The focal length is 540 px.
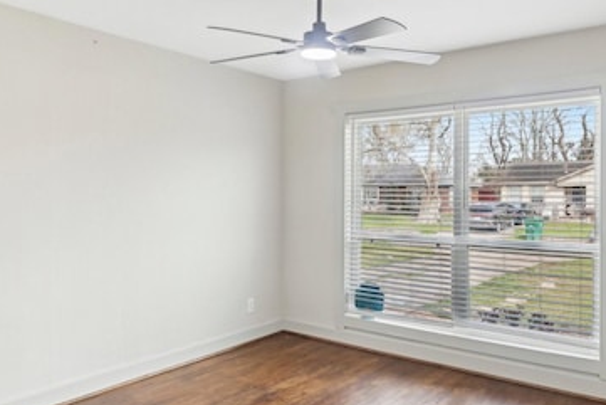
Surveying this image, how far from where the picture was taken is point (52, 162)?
3727 millimetres

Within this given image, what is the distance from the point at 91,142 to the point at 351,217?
244cm

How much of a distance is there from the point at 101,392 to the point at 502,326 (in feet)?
10.2

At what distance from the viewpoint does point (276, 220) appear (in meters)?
5.56

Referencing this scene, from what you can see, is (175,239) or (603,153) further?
(175,239)

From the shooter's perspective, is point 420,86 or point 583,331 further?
point 420,86

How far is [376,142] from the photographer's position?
507 centimetres

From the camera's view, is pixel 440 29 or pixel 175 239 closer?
pixel 440 29

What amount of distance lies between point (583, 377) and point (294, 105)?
138 inches

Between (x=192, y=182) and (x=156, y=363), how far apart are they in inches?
60.2

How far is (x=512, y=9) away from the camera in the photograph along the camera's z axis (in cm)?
340

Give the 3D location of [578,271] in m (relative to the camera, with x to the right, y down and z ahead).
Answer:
(2.04, 0.51, 3.94)

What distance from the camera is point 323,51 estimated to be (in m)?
2.95

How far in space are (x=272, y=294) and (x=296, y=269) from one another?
35 centimetres

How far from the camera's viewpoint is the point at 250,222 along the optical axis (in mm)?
5296

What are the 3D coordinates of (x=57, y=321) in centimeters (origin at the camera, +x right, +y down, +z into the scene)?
(-170, 83, 380)

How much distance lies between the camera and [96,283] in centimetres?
402

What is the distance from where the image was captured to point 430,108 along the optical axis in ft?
15.2

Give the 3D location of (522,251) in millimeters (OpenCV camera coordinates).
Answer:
(1726, 381, 4178)

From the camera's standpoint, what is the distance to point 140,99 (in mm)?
4281

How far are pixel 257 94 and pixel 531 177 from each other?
8.76 feet
